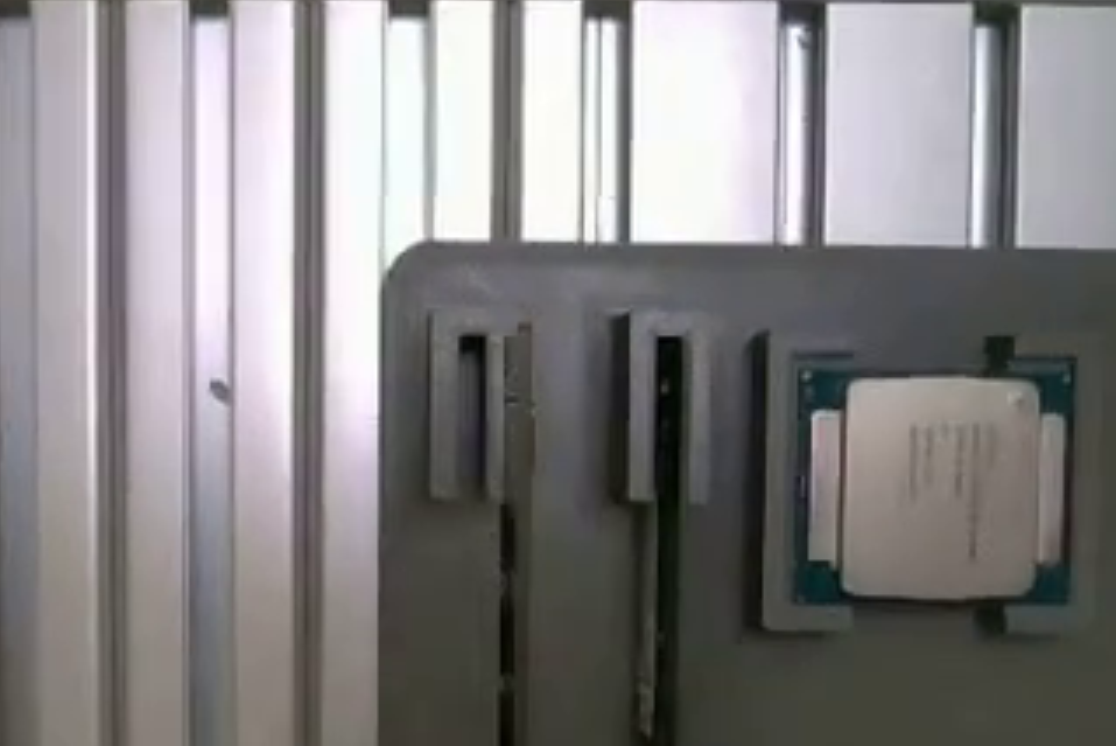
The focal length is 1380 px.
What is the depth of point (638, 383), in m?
0.25
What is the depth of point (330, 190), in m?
0.28
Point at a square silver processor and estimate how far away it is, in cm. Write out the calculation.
Position in the image: (946, 457)
Opposite edges: (951, 376), (951, 600)
Size in the image = 600 - 376 = 224 px
True size ≈ 4.2 cm
Distance from the camera = focal length * true size / size in the image = 1380 * 4.2 / 224 = 25.9 cm
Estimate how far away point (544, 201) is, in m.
0.28
